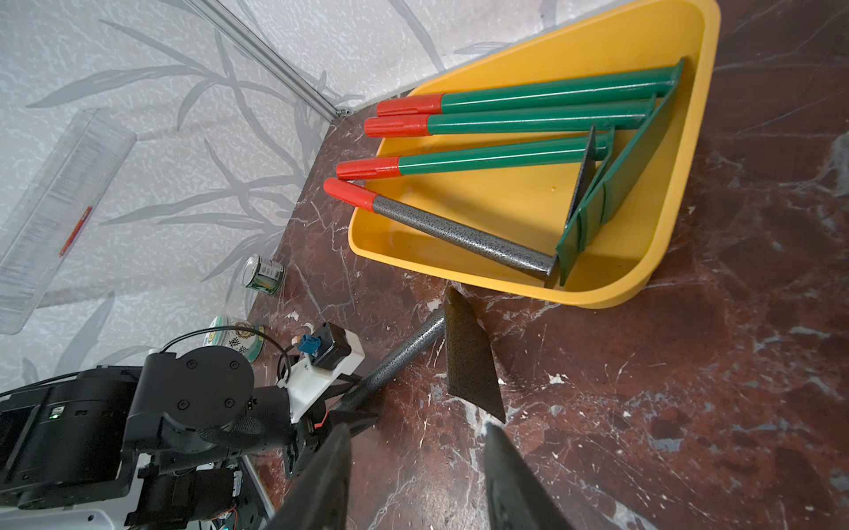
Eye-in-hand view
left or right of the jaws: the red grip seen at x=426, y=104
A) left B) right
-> B)
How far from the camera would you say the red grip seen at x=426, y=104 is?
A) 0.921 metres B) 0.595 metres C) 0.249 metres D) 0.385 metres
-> D)
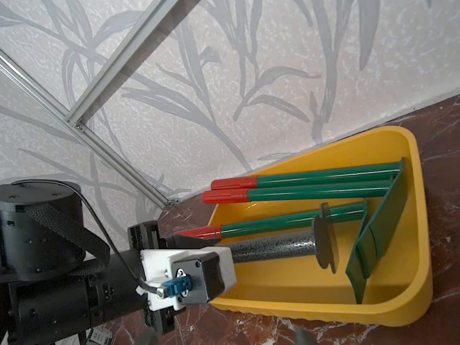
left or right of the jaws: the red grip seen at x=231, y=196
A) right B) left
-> A)
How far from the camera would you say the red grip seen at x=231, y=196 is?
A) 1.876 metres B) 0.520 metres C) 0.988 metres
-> B)
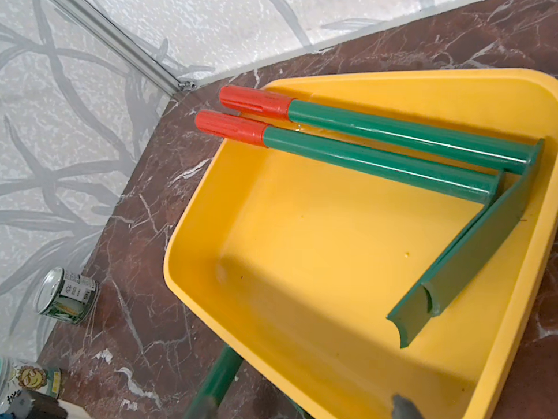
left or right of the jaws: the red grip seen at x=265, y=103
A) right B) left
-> B)
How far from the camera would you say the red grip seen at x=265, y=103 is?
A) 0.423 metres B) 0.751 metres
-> A)
